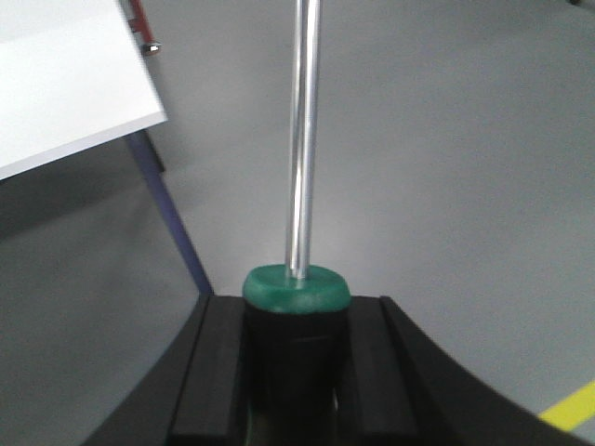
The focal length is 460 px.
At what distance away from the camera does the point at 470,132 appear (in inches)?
63.38

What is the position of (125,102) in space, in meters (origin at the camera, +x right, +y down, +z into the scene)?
(-0.254, -0.154, 0.681)

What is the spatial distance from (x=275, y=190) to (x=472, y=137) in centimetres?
70.3

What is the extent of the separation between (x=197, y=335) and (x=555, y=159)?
1668 mm

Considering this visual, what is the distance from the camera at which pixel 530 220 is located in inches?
54.67

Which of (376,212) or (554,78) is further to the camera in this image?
(554,78)

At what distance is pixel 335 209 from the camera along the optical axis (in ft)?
4.826

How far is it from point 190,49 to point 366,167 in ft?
3.244

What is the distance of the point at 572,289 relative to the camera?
125.6 cm

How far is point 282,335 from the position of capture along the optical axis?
0.325 feet

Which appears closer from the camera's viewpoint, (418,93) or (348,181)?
(348,181)

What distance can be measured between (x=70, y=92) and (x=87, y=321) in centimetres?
82.4

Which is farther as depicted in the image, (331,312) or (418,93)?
(418,93)

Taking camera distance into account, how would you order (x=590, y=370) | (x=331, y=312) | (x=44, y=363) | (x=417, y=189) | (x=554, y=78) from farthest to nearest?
(x=554, y=78)
(x=417, y=189)
(x=44, y=363)
(x=590, y=370)
(x=331, y=312)

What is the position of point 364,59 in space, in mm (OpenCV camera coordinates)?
(275, -599, 1878)

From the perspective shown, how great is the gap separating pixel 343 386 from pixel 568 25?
7.412 ft

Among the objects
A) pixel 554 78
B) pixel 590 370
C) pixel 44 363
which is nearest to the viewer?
pixel 590 370

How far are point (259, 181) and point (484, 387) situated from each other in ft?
4.956

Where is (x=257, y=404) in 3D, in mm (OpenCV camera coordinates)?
(-9, 46, 107)

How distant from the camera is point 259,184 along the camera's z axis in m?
1.567

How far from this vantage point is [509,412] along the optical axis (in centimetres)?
7.0

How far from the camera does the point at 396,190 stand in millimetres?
1494

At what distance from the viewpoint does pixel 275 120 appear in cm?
173.7
